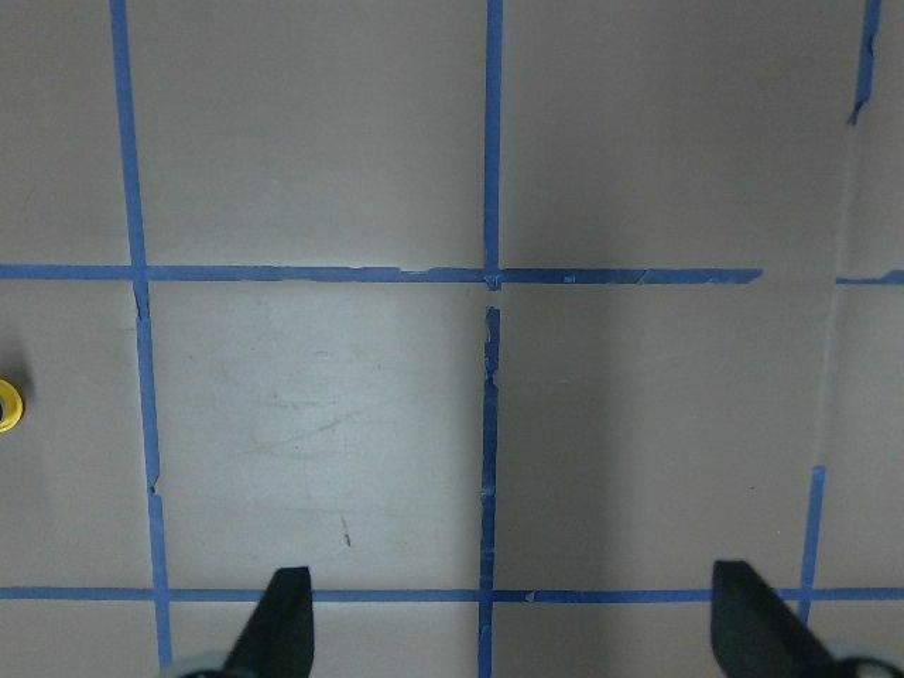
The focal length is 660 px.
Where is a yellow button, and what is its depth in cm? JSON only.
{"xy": [10, 401], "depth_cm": 44.4}
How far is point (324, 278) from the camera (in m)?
0.441
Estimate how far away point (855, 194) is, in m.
0.435
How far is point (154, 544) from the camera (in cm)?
47.5
